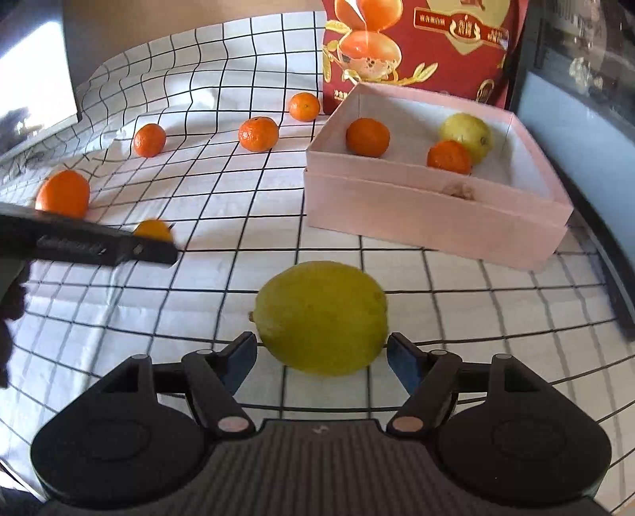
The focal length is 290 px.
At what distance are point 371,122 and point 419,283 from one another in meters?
0.187

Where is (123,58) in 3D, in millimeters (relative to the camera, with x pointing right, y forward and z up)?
(-353, 340, 376)

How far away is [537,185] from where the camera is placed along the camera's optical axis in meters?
0.209

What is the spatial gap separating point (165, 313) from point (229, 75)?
36.3 cm

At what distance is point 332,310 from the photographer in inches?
4.51

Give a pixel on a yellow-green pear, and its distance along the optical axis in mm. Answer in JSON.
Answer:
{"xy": [322, 318], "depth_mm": 114}

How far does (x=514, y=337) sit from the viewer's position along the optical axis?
6.56 inches

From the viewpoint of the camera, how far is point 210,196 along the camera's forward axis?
0.279m

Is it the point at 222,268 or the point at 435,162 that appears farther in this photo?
the point at 435,162

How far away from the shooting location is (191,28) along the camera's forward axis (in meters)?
0.330

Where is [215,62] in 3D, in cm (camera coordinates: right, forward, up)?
(-16.8, 37.0, 32.9)

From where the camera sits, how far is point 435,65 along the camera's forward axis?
0.272m

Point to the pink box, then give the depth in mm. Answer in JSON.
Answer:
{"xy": [429, 214], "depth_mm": 196}

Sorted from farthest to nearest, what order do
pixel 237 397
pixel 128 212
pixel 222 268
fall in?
pixel 128 212 > pixel 222 268 > pixel 237 397

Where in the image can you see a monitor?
(32, 91)

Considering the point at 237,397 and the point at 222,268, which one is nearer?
the point at 237,397

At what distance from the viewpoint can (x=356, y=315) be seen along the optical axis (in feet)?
0.377

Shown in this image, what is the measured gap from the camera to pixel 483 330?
173 mm

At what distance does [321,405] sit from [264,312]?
67mm

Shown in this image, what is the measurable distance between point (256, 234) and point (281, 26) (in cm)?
35.0
